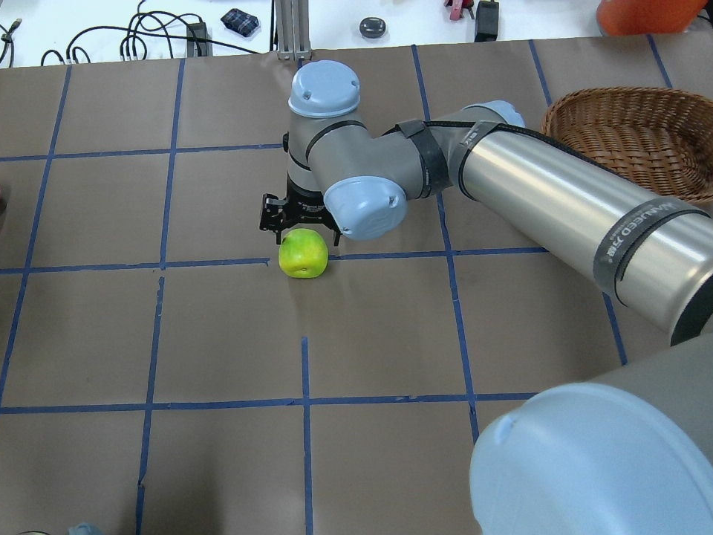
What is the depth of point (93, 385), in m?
0.811
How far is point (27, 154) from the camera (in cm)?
100.9
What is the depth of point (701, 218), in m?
0.326
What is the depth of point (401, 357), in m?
0.804
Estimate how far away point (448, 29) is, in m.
1.189
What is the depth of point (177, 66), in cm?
108.8
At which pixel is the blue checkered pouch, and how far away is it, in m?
(245, 24), 1.208 m
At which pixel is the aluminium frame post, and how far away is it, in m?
(292, 24), 0.991 m
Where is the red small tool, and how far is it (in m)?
(455, 7), 1.204 m
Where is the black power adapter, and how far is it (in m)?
(487, 13), 1.176 m
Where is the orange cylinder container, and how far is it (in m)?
(614, 18), 1.108 m
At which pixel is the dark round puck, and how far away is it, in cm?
(372, 27), 117.5 cm
